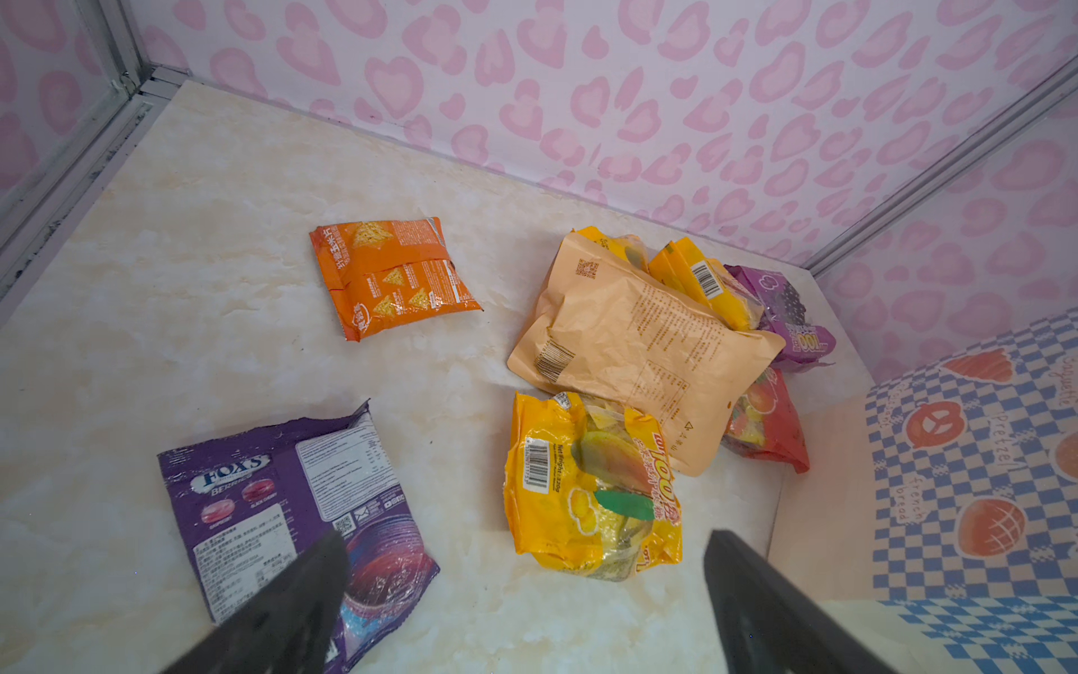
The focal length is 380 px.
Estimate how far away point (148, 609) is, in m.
0.23
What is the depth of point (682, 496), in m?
0.41
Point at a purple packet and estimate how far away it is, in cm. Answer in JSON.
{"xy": [271, 485], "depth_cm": 26.0}
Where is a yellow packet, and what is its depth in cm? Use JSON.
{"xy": [683, 270], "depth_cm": 48.1}
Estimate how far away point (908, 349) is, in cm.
70.0
